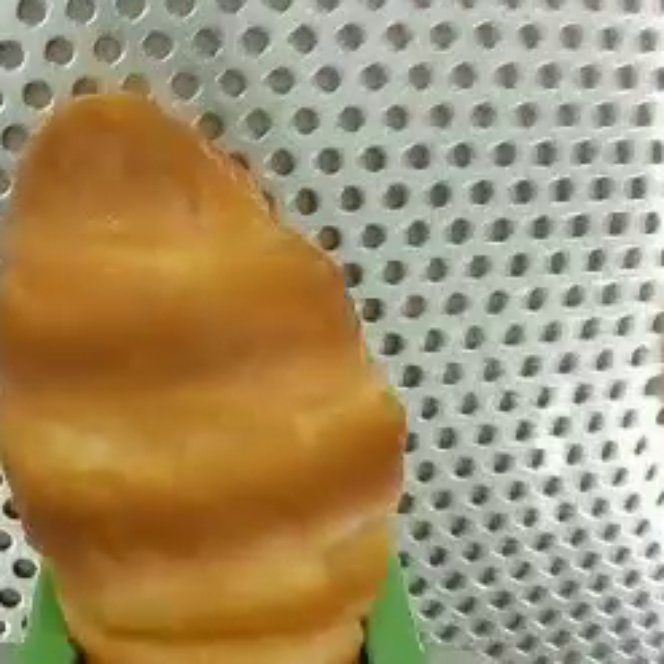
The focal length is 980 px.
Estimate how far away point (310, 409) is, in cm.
11.3
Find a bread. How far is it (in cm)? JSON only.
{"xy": [200, 418], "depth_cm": 11.0}
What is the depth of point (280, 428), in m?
0.112
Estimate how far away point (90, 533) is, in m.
0.111
